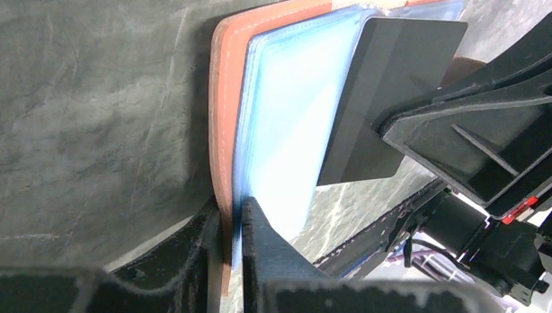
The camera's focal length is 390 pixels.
Comparing the surface at <102, 206> with the surface at <308, 266>, the nearer to the camera is the surface at <308, 266>.
Relative to the camera, the surface at <409, 169> sits at a depth of 361 mm.
The straight-line distance between the surface at <102, 206> and the surface at <151, 111> is 32 mm.
The depth of the surface at <505, 182> is 210 mm.
